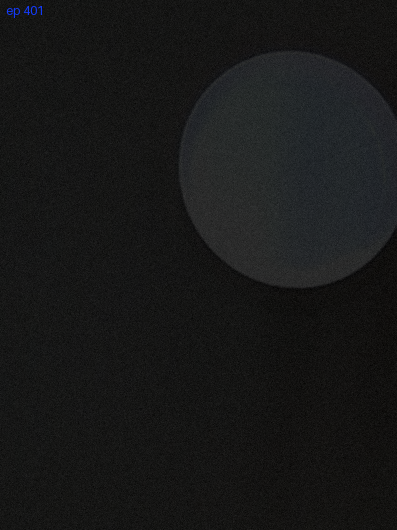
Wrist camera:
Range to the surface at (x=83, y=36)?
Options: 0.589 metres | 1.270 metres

0.589 metres

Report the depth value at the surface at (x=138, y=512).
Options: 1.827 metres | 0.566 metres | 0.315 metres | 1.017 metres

0.566 metres

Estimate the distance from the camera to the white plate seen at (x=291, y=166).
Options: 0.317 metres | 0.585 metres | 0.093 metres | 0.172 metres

0.585 metres

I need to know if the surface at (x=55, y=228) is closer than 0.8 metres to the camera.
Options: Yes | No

Yes

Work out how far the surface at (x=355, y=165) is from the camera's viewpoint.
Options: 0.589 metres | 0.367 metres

0.589 metres

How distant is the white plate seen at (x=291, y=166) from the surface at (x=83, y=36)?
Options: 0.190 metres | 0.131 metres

0.190 metres

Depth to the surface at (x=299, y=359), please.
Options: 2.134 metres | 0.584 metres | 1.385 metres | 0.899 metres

0.584 metres

